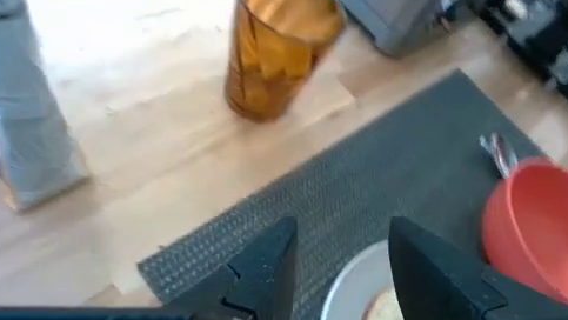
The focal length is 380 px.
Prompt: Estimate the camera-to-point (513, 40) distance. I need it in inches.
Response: 24.5 inches

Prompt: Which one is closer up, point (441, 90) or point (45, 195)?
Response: Point (45, 195)

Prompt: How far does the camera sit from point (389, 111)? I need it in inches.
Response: 17.7 inches

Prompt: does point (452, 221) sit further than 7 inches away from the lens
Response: Yep

